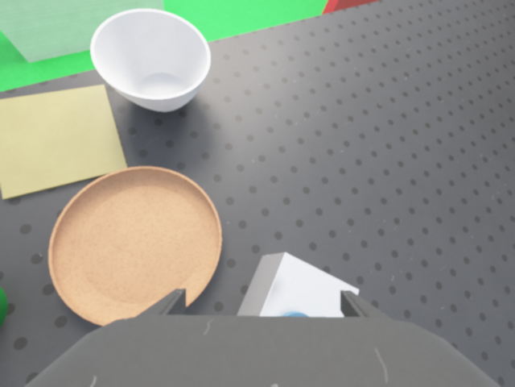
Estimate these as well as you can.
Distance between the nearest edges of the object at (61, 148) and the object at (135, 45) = 2.6 centimeters
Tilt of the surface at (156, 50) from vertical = 29 degrees
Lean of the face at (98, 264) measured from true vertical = 90 degrees
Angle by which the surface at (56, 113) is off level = 0 degrees
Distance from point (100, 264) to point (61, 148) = 12.3 centimeters
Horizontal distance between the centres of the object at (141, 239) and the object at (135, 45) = 17.4 centimeters
